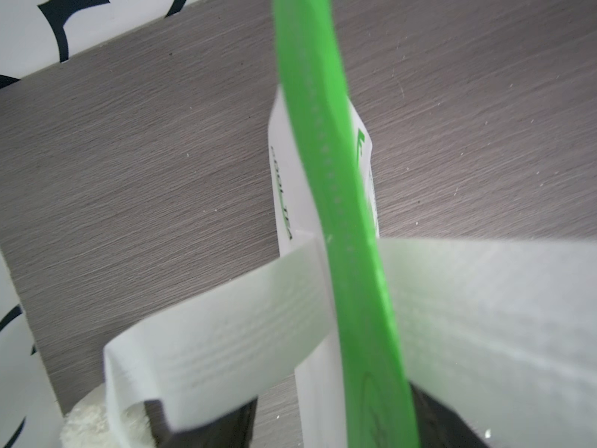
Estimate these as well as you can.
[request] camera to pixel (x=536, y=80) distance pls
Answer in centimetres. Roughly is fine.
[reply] Estimated at 26 cm.
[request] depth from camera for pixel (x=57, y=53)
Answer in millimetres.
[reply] About 323 mm from the camera.
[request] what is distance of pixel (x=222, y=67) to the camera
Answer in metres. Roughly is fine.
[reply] About 0.31 m from the camera.
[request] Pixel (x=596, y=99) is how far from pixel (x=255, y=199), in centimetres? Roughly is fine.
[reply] It's about 41 cm.
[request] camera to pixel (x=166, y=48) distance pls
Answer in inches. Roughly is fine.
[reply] Roughly 12 in from the viewpoint.
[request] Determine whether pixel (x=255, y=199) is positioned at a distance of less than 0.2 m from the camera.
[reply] no
